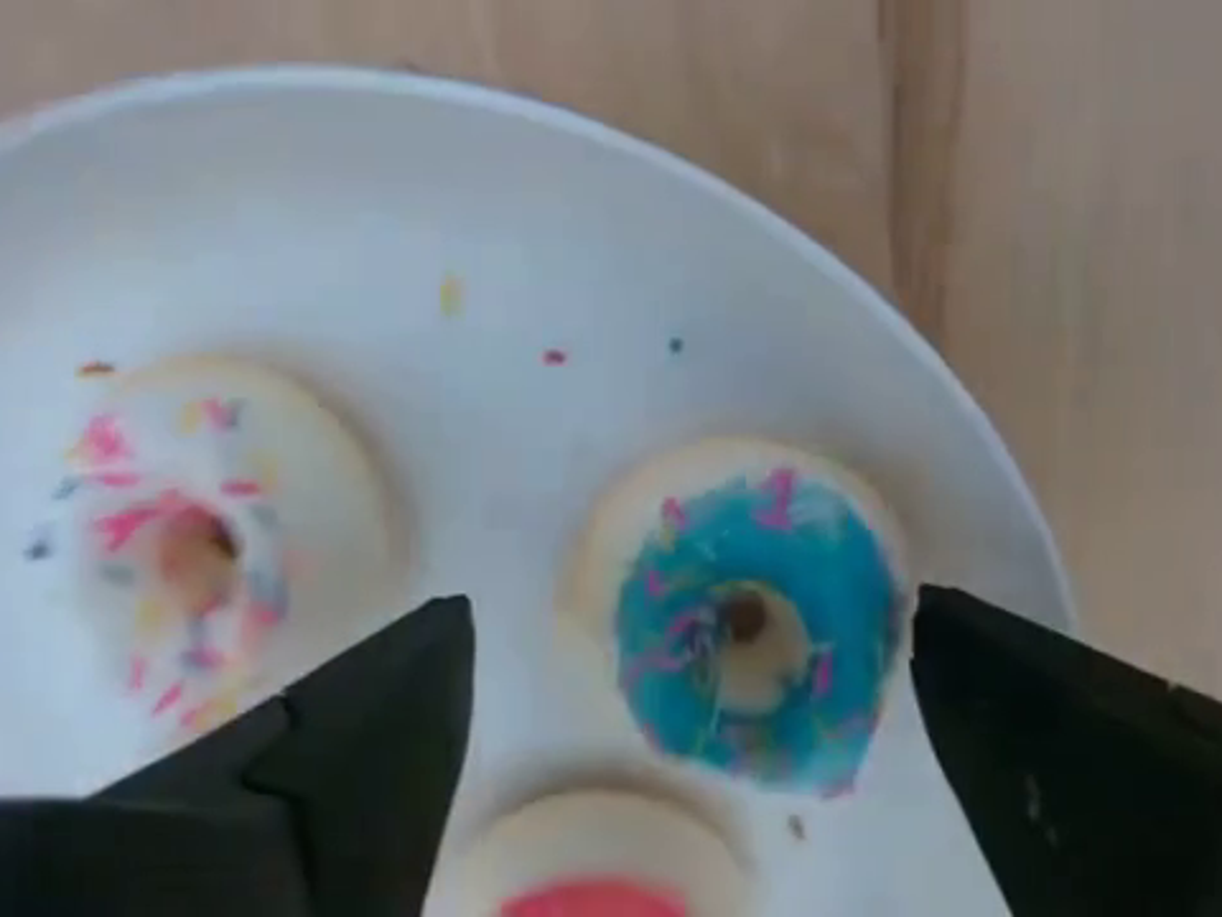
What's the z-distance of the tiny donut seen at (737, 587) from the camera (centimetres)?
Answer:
10.8 centimetres.
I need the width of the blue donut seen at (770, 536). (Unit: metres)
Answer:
0.037 metres.
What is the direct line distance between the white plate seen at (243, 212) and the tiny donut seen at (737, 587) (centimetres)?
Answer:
8.0 centimetres.
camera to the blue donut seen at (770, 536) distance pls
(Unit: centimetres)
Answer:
10.6 centimetres.
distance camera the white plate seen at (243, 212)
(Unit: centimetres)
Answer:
10.5 centimetres.
